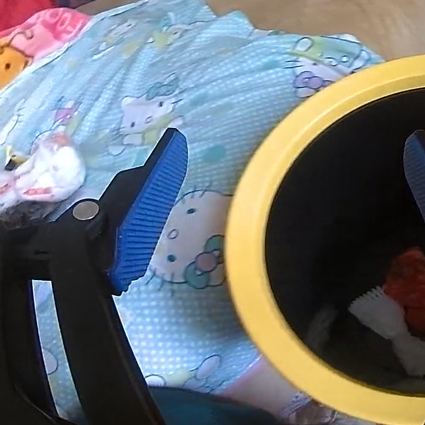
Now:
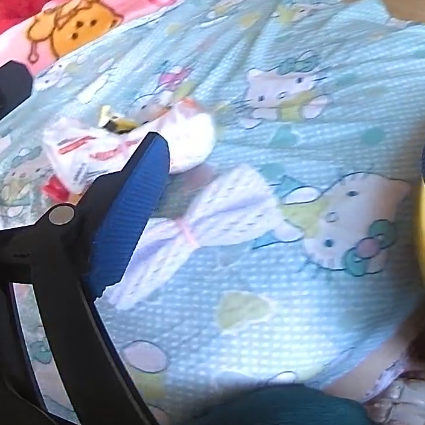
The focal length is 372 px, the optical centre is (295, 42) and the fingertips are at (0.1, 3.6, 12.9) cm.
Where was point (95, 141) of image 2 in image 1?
out of view
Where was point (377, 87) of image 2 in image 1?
[223, 105]
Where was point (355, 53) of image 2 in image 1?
[208, 72]
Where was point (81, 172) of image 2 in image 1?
out of view
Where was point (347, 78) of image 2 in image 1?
[199, 97]
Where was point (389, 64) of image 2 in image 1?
[237, 79]
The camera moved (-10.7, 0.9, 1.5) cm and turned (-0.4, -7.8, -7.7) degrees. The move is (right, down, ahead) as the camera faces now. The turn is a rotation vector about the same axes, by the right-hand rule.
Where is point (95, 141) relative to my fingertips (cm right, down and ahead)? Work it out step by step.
Match in image 1: out of view, so can't triangulate
Depth: about 27.9 cm
Right of the camera: about -17.4 cm
Down from the camera: about 8.5 cm
From the fingertips = (right, down, depth) - fingertips = (-17.4, 8.5, 27.9) - (0.1, 3.6, 12.9) = (-17.5, 4.9, 15.0) cm
If I closed now, would that point be between the fingertips? no
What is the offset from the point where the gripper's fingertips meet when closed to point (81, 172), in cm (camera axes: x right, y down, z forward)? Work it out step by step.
Match in image 1: out of view, so can't triangulate
Depth: about 26.4 cm
Right of the camera: about -18.3 cm
Down from the camera: about 11.1 cm
From the fingertips = (right, down, depth) - fingertips = (-18.3, 11.1, 26.4) - (0.1, 3.6, 12.9) = (-18.4, 7.5, 13.5) cm
If I closed now, would that point be between the fingertips? no
